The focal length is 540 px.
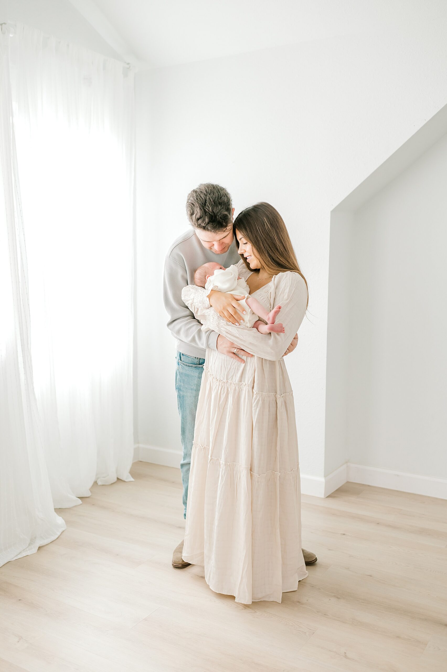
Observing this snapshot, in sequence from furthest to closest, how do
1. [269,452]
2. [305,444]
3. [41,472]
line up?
[305,444] > [41,472] > [269,452]

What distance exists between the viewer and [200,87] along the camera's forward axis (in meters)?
3.27

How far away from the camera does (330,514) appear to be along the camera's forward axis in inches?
113

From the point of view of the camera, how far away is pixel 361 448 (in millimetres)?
3316

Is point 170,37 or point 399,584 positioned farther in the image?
point 170,37

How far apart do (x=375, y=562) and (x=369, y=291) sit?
152cm

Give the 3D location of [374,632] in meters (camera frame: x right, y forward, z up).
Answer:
(0.53, 1.89, -1.04)

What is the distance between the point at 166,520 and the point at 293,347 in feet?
4.12

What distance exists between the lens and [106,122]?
318 cm

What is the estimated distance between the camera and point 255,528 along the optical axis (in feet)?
6.57

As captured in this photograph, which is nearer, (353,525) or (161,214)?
(353,525)

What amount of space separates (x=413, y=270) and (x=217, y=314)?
153 centimetres

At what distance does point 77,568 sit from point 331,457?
1544 mm

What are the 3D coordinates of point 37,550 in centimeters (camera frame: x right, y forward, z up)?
(-86, 249, -99)

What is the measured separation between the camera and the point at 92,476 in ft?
10.3

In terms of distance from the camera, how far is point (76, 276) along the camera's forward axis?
9.96 ft

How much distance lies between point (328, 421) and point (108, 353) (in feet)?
4.54

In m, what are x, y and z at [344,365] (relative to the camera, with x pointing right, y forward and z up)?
(0.73, 3.26, -0.18)

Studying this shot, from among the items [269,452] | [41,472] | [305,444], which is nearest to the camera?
[269,452]

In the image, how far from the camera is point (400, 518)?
2.82m

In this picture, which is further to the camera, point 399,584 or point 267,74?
point 267,74

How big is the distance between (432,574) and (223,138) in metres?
2.55

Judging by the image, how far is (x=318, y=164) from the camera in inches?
116
